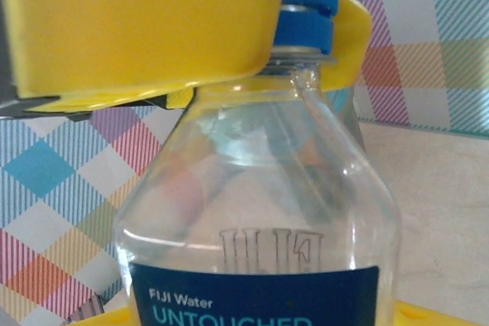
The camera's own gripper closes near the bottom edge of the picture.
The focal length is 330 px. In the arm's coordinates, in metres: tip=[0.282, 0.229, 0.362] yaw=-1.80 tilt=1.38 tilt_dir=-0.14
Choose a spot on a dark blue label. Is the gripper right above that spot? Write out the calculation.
Dark blue label: at (256, 325)
Spot straight below the gripper: (266, 316)
Error right in the picture ≈ 0.014 m (measured in the arm's xy plane; from this camera angle, the point appears left of the landing spot)
Error up in the picture ≈ -0.024 m
Picture right, in the arm's axes = (cos(yaw), sin(yaw)) = (cos(-1.80), sin(-1.80)) = (-0.227, -0.974)
Picture up, in the arm's axes = (-sin(yaw), cos(yaw)) = (0.974, -0.227)
Move = error right × picture right + error up × picture up = 0.014 × (-0.227, -0.974) + (-0.024) × (0.974, -0.227) = (-0.027, -0.008) m
New position = tip + move = (0.282, 0.229) + (-0.027, -0.008) = (0.255, 0.221) m
Distance to move = √((-0.027)² + (-0.008)²) = 0.028 m
Lined up (within 0.02 m)? 0.028 ≥ 0.02, so no
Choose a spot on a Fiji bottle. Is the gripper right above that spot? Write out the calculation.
Fiji bottle: at (265, 242)
Spot straight below the gripper: (266, 316)
Error right in the picture ≈ 0.019 m
Error up in the picture ≈ -0.014 m (measured in the arm's xy plane; from this camera angle, the point appears above the landing spot)
Picture right, in the arm's axes = (cos(yaw), sin(yaw)) = (cos(-1.80), sin(-1.80)) = (-0.227, -0.974)
Picture up, in the arm's axes = (-sin(yaw), cos(yaw)) = (0.974, -0.227)
Move = error right × picture right + error up × picture up = 0.019 × (-0.227, -0.974) + (-0.014) × (0.974, -0.227) = (-0.018, -0.015) m
New position = tip + move = (0.282, 0.229) + (-0.018, -0.015) = (0.264, 0.214) m
Distance to move = √((-0.018)² + (-0.015)²) = 0.023 m
Lined up (within 0.02 m)? 0.023 ≥ 0.02, so no
